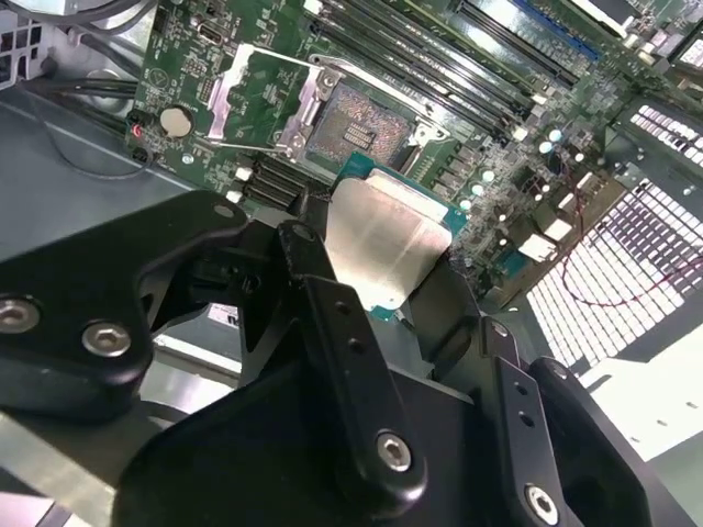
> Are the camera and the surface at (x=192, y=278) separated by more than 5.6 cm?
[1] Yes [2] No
1
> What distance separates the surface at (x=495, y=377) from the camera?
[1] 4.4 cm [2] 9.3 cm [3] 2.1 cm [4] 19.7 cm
2
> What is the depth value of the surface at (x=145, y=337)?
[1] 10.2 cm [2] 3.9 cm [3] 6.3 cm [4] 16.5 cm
3
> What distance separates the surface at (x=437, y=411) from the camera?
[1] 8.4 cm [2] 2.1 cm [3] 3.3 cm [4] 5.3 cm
1
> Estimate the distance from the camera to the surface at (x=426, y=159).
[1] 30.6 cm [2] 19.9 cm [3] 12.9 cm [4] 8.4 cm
1
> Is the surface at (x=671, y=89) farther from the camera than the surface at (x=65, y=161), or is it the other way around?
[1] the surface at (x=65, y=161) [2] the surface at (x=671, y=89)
1
